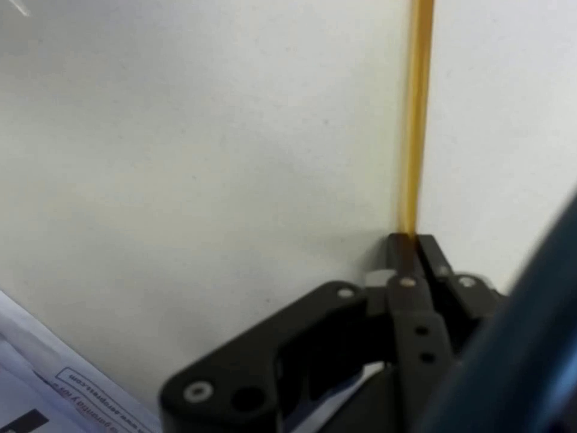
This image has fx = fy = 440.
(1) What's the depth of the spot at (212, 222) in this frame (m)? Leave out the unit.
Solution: 0.172
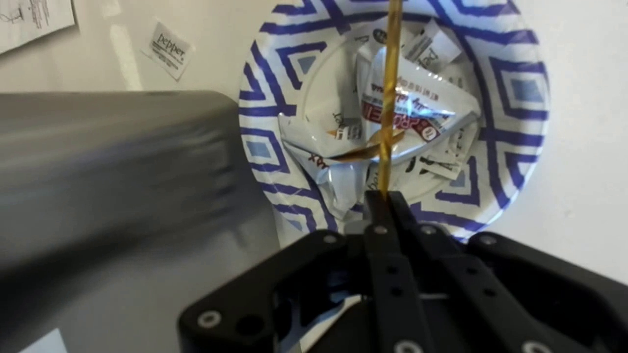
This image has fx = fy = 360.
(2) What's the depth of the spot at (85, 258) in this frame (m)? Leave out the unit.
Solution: 0.122
